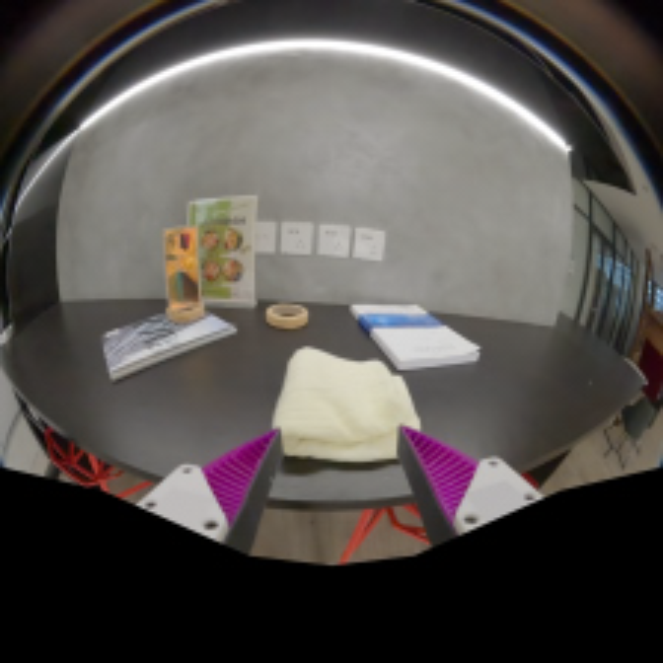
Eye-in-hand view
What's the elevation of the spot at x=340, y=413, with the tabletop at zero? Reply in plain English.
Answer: It's 1.8 inches up.
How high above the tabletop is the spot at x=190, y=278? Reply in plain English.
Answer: It's 4.3 inches up.
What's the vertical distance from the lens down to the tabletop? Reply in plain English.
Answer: It's 9.8 inches up.
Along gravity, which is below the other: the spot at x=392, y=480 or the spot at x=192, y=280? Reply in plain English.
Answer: It's the spot at x=392, y=480.
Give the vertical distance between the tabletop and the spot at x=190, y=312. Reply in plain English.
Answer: It's 1.2 inches up.
